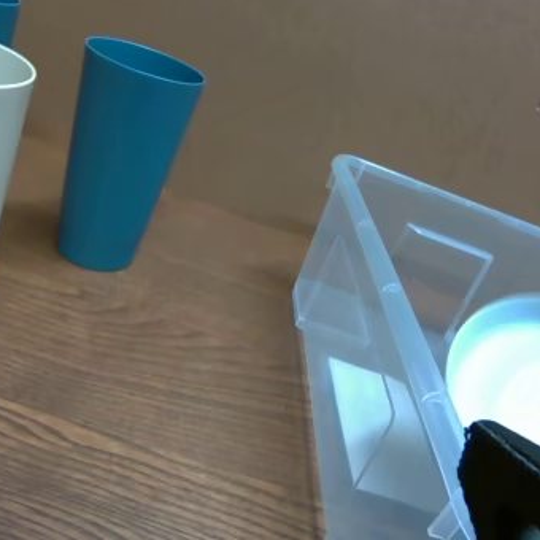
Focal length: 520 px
Input: A puck slides from the blue cup at x=138, y=94 horizontally toward the right border of the image. Will it go over the image's central vertical line?
Output: Yes
Input: Would the centre of the photo get closer to the blue cup at x=138, y=94 if the blue cup at x=138, y=94 were nudged slightly leftward?
Output: No
Input: For someone being photographed and looking back at this camera, is the container at x=418, y=254 on their right or left?
Output: Left
